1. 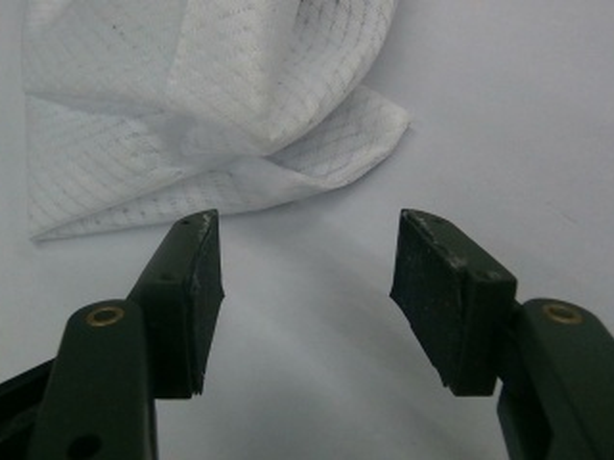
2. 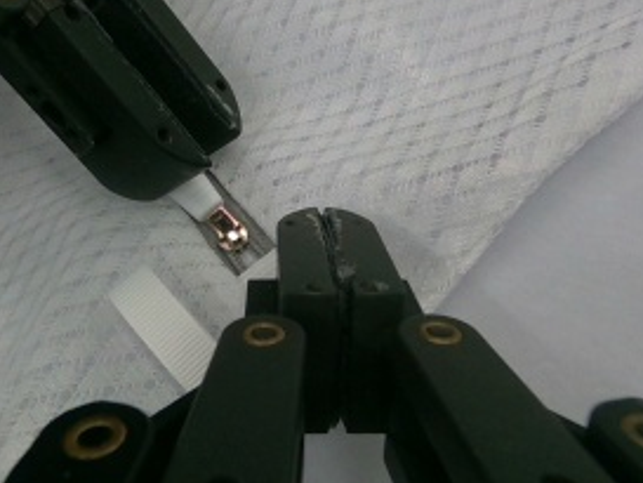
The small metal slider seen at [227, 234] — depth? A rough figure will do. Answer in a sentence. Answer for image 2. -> The distance from the camera to the small metal slider seen at [227, 234] comes out to 5 in.
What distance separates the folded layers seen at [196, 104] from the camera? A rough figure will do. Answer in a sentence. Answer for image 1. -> In camera coordinates, the folded layers seen at [196, 104] have a depth of 5 in.
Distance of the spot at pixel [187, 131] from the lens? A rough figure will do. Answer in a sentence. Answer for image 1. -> The spot at pixel [187, 131] is at a depth of 5 in.
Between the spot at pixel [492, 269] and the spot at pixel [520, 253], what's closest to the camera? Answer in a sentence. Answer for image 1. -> Of the spot at pixel [492, 269] and the spot at pixel [520, 253], the camera is closer to the spot at pixel [492, 269].
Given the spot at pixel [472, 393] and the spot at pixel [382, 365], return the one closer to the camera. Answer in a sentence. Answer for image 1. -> In the comparison between the spot at pixel [472, 393] and the spot at pixel [382, 365], the closer to the camera is the spot at pixel [472, 393].
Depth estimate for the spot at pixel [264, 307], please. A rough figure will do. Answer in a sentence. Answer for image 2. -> Along the camera's viewing axis, the spot at pixel [264, 307] is 3 in out.
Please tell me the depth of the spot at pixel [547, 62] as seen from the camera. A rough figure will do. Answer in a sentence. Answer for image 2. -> Looking through the camera, the spot at pixel [547, 62] is about 5 in away.
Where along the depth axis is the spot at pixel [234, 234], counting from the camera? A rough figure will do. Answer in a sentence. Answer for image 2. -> The camera sees the spot at pixel [234, 234] at a depth of 5 in.
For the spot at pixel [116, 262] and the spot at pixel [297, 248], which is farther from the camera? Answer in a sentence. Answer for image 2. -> Comparing the spot at pixel [297, 248] and the spot at pixel [116, 262], the more distant object is the spot at pixel [116, 262].
